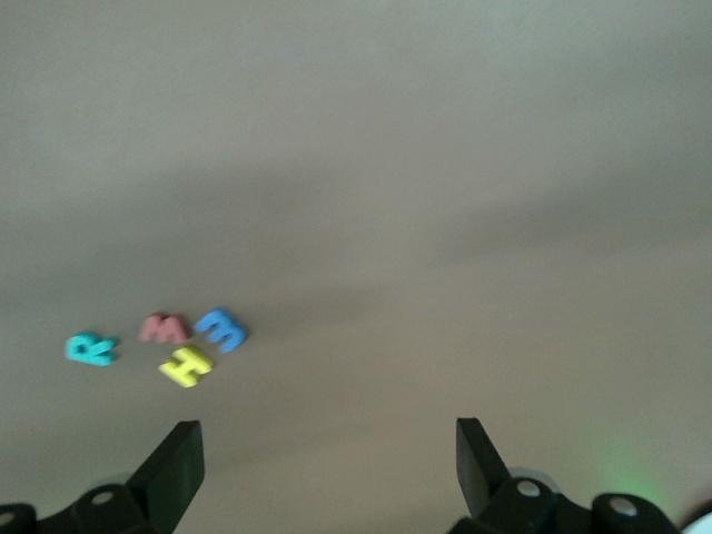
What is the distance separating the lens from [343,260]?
13.58 inches

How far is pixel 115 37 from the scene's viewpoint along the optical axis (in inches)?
11.03

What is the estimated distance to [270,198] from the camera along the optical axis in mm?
324

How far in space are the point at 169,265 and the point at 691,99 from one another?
16.11 inches

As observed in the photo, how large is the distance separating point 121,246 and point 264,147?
0.14m

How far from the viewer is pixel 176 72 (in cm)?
29.0

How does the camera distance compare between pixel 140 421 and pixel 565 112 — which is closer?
pixel 565 112

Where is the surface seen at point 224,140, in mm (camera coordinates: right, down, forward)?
(-96, -92, 307)

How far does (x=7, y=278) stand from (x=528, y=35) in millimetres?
431

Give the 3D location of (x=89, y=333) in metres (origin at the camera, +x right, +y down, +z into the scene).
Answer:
(-0.227, 0.055, 0.361)

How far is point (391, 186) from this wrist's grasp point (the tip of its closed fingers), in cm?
20.4

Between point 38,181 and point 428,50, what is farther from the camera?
point 38,181

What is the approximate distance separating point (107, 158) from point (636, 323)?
45.1 centimetres

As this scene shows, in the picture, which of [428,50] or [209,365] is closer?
[428,50]

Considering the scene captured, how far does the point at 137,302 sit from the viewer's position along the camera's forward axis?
13.84 inches

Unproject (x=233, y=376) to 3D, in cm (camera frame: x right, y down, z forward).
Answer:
(-11.2, 9.6, 38.3)

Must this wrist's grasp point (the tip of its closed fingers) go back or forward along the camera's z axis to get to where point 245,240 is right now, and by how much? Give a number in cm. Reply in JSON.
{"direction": "forward", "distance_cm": 17.2}

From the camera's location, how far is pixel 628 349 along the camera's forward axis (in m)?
0.39

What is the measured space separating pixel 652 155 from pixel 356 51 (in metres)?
0.23

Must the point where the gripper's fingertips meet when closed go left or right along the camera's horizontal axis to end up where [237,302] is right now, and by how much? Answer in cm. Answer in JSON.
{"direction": "left", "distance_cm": 8.9}

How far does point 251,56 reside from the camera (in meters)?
0.29

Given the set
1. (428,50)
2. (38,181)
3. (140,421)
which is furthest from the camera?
(140,421)

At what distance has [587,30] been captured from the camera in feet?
0.95

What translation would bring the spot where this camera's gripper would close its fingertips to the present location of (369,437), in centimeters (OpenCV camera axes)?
(2.2, 10.4, 25.1)

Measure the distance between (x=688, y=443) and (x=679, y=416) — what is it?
40mm

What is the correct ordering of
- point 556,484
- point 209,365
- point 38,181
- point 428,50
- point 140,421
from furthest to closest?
point 556,484
point 140,421
point 209,365
point 38,181
point 428,50

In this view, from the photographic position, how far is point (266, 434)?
0.41m
